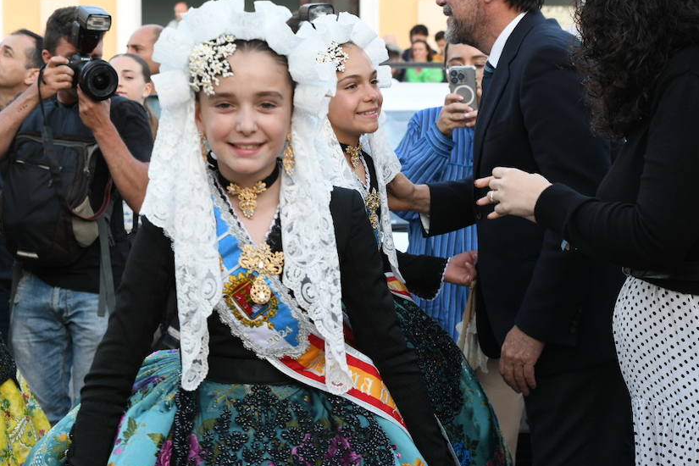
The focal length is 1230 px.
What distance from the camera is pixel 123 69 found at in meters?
6.20

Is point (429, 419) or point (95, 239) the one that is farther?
point (95, 239)

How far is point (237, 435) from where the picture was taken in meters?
2.53

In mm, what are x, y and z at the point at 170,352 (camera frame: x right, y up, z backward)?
(-422, -283, -2903)

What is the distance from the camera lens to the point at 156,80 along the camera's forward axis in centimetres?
265

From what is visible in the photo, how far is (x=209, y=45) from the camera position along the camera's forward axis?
8.54ft

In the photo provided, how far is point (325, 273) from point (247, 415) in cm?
34

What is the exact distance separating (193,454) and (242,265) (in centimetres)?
41

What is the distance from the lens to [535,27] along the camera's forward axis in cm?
354

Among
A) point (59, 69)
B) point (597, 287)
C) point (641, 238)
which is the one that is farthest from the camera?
point (59, 69)

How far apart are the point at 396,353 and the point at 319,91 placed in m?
0.60

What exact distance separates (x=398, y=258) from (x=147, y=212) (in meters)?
1.48

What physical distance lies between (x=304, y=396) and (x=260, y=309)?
8.2 inches

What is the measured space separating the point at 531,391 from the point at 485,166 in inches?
25.5

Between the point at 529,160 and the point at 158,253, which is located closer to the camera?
the point at 158,253

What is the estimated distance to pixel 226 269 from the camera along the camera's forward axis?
8.65 ft

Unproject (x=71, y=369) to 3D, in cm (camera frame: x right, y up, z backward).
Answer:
(-110, -54, -488)

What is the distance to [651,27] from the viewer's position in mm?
2612

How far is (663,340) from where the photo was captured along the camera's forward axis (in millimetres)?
2669

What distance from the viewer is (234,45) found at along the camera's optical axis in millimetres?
2621

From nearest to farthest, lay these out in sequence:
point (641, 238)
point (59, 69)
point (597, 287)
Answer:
point (641, 238) < point (597, 287) < point (59, 69)

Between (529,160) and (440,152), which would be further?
(440,152)

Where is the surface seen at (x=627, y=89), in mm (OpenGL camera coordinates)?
(609, 315, -2681)
